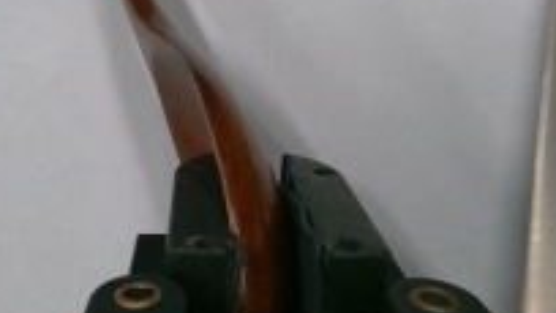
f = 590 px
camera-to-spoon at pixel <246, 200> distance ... 83 mm
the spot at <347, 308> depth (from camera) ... 72 mm
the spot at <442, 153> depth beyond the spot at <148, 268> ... 43 mm
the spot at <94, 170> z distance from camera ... 125 mm
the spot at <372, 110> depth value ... 127 mm
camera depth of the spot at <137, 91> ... 132 mm
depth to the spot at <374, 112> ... 127 mm
